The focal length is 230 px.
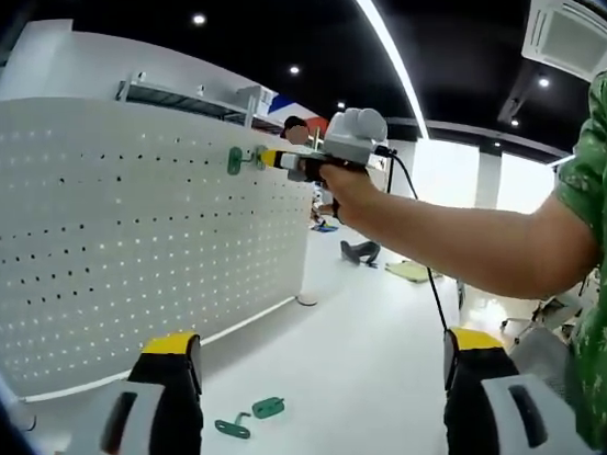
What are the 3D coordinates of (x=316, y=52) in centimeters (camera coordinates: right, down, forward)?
(14.1, -248.9, 260.0)

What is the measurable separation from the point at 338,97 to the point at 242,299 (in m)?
4.744

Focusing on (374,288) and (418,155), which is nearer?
(374,288)

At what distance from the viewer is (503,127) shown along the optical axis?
10.210 feet

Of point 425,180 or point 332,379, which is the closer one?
point 332,379

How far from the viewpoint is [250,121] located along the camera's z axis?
8.040 feet

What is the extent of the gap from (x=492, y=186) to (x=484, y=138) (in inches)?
46.50

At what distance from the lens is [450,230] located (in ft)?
0.677

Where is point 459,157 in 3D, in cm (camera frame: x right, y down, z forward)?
(368.6, -168.8, 443.5)

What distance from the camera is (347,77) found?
3.292 meters

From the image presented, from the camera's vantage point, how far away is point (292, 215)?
504 millimetres

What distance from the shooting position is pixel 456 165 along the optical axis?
4490 millimetres

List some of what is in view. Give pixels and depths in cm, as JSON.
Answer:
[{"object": "white pegboard", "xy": [126, 243], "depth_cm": 22.5}, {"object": "green hook", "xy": [236, 160], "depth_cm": 34.5}]

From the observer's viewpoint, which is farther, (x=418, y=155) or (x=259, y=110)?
(x=418, y=155)

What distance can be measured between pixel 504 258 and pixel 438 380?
0.269 m

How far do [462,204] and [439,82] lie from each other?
2963mm

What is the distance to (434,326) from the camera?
0.469 meters

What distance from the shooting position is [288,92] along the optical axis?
12.006 ft
